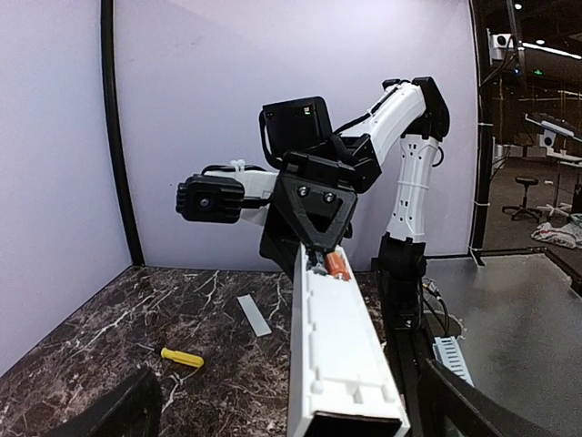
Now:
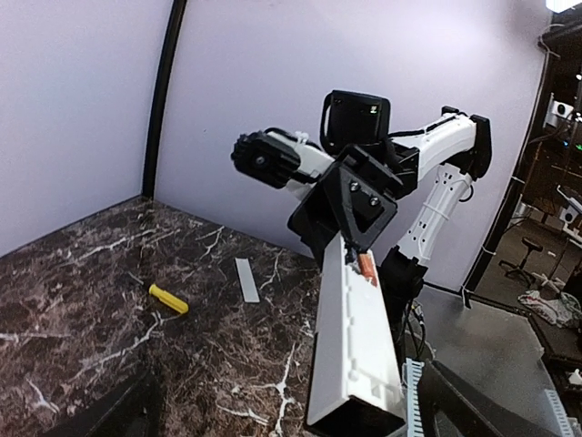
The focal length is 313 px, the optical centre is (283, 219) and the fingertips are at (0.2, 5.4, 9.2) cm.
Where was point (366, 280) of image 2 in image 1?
[334, 278]
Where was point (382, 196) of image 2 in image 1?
[336, 189]
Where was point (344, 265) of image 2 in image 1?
[305, 271]
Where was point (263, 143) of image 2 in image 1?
[200, 184]
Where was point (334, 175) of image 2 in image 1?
[279, 187]
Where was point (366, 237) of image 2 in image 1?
[329, 235]
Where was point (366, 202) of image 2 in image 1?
[321, 201]
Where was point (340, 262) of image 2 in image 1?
[301, 270]
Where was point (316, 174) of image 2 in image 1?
[267, 194]
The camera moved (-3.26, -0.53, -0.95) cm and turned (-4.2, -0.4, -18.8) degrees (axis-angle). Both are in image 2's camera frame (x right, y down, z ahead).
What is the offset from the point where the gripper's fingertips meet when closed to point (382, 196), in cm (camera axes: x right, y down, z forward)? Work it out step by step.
Same point in image 1: (336, 189)
Lens distortion: too large to triangulate
Depth ≈ 25.2 cm
Right of the camera ≈ 8.3 cm
Down from the camera ≈ -2.0 cm
From the fingertips = (right, down, depth) - fingertips = (8.3, -2.0, 25.2) - (0.2, 5.4, 9.2) = (8.1, -7.4, 16.0) cm
Is that point where the fingertips would close? no
